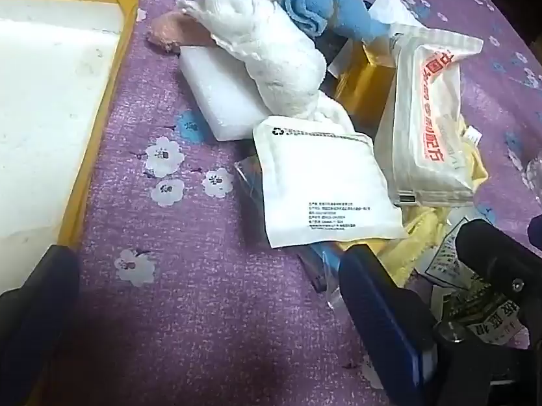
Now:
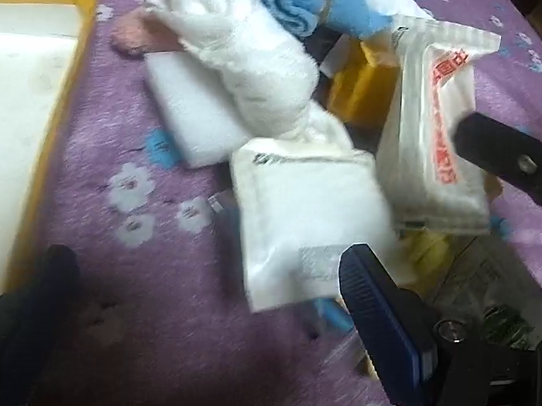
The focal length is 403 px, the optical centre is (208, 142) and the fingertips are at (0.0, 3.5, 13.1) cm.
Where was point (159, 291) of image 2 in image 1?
[187, 243]
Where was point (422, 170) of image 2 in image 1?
[413, 150]
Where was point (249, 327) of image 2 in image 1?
[265, 277]
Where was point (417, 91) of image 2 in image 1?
[409, 84]
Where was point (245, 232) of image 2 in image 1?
[264, 187]
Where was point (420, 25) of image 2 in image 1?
[414, 31]
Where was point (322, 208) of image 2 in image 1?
[329, 172]
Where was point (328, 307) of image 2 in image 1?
[332, 258]
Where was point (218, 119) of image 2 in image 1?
[241, 101]
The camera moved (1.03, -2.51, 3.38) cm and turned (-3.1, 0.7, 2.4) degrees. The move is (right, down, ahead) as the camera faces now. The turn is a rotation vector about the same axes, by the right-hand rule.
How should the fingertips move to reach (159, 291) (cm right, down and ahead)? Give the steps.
Same point in image 1: (187, 243)
Lens distortion: too large to triangulate
Depth by eye ≈ 16.6 cm
Right of the camera ≈ -2.1 cm
Down from the camera ≈ 6.5 cm
Offset = (right, down, depth) - fingertips = (-2.1, 6.5, 16.6) - (0.0, 3.5, 13.1) = (-2.1, 3.0, 3.5) cm
Is that point where the fingertips would close? no
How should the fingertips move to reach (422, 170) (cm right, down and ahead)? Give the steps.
Same point in image 1: (413, 150)
Lens distortion: too large to triangulate
Depth by eye ≈ 16.8 cm
Right of the camera ≈ 9.9 cm
Down from the camera ≈ 1.3 cm
Offset = (right, down, depth) - fingertips = (9.9, 1.3, 16.8) - (0.0, 3.5, 13.1) = (9.9, -2.2, 3.7) cm
Is that point where the fingertips would close? no
